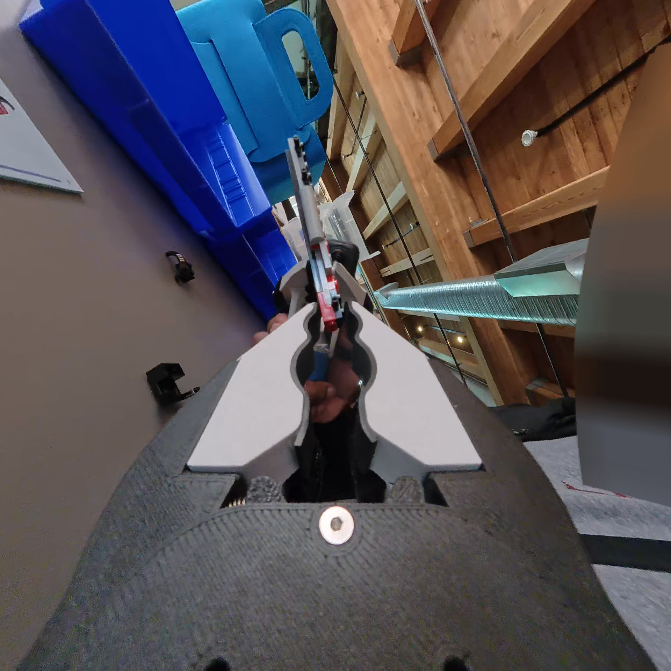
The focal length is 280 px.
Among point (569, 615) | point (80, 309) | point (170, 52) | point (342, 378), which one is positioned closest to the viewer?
point (569, 615)

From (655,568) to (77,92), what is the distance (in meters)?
0.509

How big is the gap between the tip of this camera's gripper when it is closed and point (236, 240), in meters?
0.276

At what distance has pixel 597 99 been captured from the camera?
205.4cm

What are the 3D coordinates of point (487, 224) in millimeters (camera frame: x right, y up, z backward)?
(1785, 1308, -3309)

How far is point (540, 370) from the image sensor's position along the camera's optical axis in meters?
4.016

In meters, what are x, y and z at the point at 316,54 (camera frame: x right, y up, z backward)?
(-0.035, 0.532, -0.532)

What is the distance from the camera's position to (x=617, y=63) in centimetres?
186.2

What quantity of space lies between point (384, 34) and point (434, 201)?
6.735ft

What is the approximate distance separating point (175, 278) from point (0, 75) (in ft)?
0.438

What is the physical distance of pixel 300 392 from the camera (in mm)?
82

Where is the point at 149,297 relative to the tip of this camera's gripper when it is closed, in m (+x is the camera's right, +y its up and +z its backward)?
(-0.124, 0.009, -0.035)

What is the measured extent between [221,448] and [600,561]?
0.244 metres

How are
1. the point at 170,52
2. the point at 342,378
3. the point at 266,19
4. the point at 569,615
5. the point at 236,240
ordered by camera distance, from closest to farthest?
1. the point at 569,615
2. the point at 342,378
3. the point at 236,240
4. the point at 170,52
5. the point at 266,19

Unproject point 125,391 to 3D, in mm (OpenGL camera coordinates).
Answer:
(-98, -26, -131)

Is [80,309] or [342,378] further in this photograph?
[342,378]

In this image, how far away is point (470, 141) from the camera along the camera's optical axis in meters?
2.537

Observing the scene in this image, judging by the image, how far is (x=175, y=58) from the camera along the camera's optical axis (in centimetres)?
40.9

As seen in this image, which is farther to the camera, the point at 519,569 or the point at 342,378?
the point at 342,378

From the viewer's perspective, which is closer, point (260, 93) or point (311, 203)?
point (311, 203)

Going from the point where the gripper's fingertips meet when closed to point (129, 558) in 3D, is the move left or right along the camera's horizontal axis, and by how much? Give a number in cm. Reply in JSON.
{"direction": "left", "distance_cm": 3.7}

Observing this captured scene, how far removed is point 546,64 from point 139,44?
3226 mm

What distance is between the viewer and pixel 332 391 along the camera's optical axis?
26.1 cm

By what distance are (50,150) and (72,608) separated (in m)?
0.221

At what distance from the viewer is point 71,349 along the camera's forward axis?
0.114 m

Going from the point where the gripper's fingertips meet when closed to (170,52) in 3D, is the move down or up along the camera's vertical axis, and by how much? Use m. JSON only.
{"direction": "up", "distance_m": 0.388}

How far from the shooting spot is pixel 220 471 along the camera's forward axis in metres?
0.063
